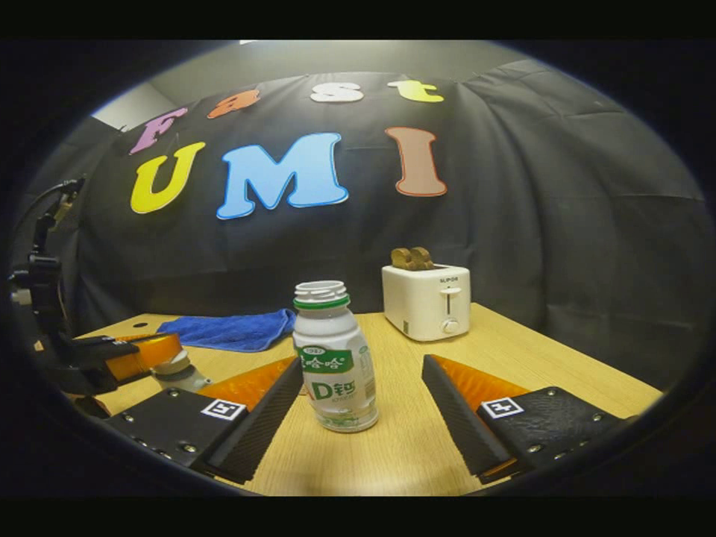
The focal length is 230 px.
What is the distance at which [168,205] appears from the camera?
50.2cm

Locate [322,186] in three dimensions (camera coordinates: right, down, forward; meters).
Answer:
(-0.086, -0.237, 0.528)

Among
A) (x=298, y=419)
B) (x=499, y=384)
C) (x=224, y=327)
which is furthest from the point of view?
(x=224, y=327)

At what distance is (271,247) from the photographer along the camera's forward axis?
1.785 ft

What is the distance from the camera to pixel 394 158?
0.526 metres

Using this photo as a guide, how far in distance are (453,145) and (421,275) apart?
0.506 m

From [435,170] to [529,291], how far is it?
52.7 centimetres

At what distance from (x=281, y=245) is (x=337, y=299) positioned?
445 mm

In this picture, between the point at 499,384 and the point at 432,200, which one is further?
the point at 432,200

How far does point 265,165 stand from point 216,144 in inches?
9.68

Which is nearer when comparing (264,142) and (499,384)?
(499,384)

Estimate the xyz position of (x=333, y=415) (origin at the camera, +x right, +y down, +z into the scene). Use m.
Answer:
(-0.020, 0.145, 0.155)

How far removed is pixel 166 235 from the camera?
518mm

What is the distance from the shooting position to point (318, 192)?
0.529m

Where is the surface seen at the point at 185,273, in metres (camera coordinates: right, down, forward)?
(-0.535, 0.003, 0.543)

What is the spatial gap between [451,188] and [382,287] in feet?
1.205

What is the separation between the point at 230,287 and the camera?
556 mm

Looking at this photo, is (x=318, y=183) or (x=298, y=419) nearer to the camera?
(x=298, y=419)

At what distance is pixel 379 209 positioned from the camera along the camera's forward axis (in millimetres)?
546

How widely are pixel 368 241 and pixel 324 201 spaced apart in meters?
0.158

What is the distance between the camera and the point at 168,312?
0.561 m

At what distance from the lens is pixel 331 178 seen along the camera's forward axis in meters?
0.526

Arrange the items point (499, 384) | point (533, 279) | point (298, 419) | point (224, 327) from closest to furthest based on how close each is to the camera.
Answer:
1. point (499, 384)
2. point (298, 419)
3. point (224, 327)
4. point (533, 279)
